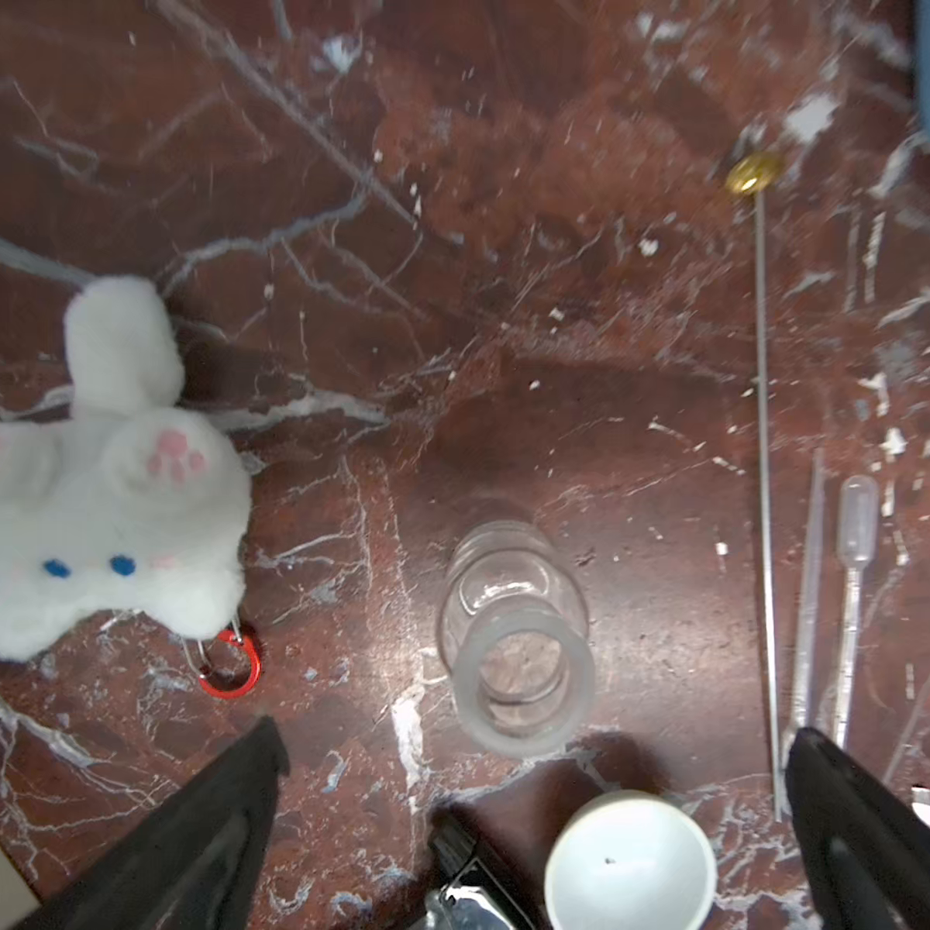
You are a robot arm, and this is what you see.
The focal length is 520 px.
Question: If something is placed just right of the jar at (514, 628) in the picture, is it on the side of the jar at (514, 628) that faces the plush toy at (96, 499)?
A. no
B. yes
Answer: A

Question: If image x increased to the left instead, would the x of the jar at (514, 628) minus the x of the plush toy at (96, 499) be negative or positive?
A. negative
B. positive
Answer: A

